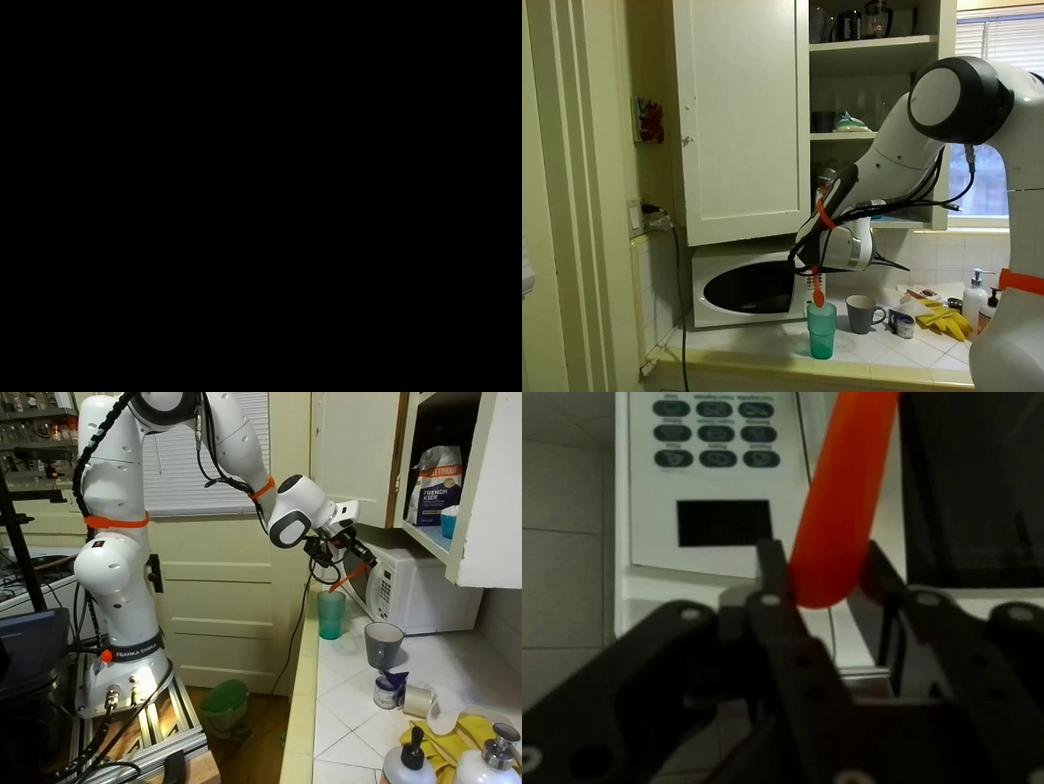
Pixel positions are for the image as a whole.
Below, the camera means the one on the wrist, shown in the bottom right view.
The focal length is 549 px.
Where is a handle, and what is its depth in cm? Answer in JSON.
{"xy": [856, 434], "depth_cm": 15.4}
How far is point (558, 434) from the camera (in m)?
0.536
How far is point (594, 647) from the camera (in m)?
0.498
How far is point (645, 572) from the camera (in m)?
0.211
